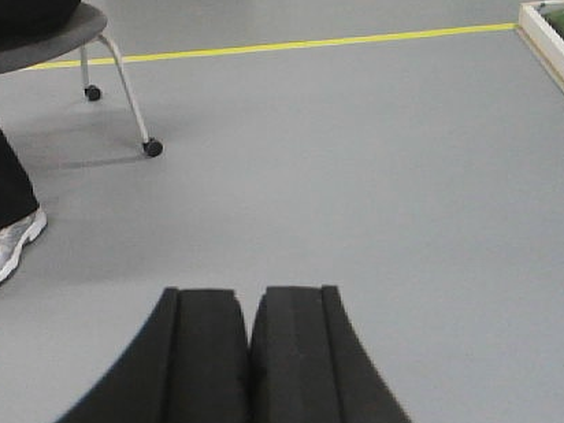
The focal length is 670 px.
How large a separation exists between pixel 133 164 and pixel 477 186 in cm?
92.9

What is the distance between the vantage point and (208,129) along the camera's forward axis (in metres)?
2.04

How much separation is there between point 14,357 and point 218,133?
90.7 cm

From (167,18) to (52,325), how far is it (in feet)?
6.10

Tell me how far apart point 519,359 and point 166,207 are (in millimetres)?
897

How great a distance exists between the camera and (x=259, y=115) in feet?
6.80

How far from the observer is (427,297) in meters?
1.37

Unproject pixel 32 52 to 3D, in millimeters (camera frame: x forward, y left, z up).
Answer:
(1563, 592, 376)

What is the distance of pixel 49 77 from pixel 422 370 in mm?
1863

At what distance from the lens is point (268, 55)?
2.46 metres

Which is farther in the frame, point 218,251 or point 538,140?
point 538,140

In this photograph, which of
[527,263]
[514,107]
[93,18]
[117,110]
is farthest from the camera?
[117,110]

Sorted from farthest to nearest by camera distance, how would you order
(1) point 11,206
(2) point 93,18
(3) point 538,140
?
(3) point 538,140
(2) point 93,18
(1) point 11,206

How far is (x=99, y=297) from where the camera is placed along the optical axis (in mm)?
1463

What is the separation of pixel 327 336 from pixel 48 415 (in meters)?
1.23

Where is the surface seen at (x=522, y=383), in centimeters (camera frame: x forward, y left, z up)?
(119.1, -40.2, -28.8)

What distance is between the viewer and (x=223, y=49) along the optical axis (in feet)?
8.35

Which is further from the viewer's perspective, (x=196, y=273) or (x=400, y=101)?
(x=400, y=101)

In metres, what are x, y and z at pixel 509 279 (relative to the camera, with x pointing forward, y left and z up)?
(1.394, -0.454, -0.135)

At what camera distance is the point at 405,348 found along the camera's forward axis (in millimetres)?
1275

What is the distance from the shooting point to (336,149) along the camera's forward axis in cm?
186.6

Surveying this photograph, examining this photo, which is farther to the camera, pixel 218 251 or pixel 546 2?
pixel 546 2

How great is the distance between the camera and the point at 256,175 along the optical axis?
179.8 centimetres
